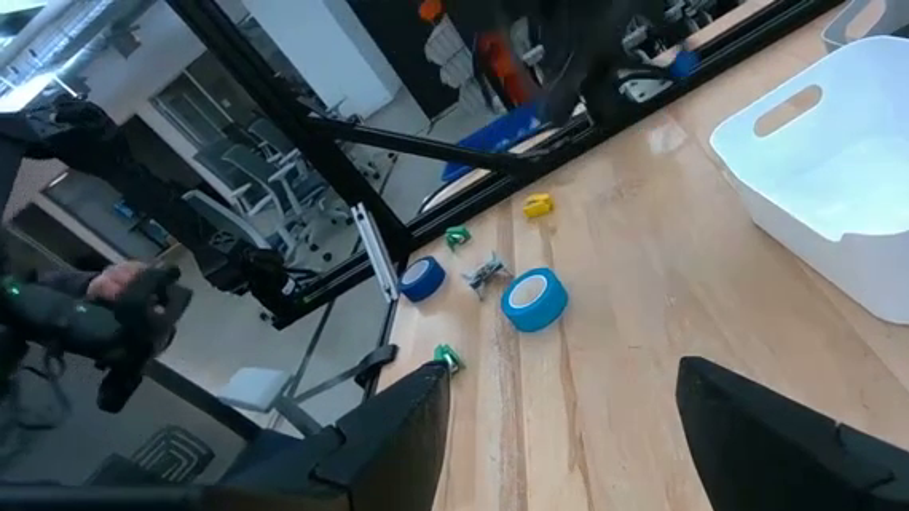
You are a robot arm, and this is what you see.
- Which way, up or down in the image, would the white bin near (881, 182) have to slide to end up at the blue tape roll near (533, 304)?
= down
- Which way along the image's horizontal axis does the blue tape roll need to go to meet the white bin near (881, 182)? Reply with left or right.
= right
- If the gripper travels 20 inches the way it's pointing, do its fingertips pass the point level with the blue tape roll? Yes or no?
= yes
